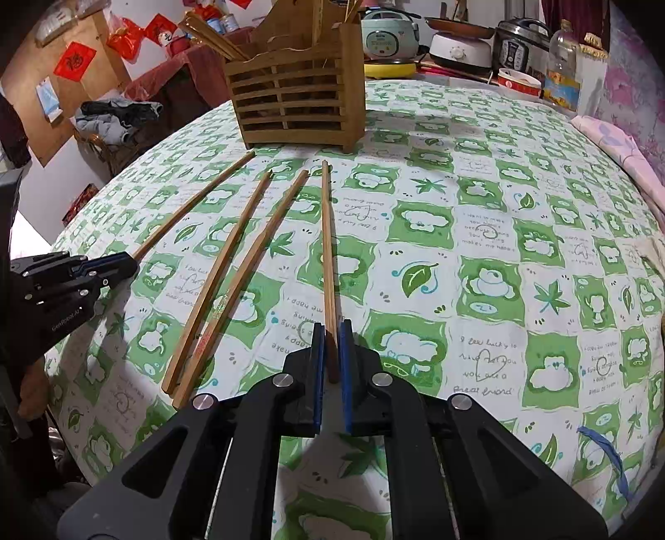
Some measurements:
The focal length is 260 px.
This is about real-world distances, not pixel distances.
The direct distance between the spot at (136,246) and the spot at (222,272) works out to 12.7 centimetres.
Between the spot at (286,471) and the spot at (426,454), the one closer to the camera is the spot at (426,454).
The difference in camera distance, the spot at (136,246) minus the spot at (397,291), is 6.0 centimetres.
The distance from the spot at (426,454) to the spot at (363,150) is 25.9 centimetres.
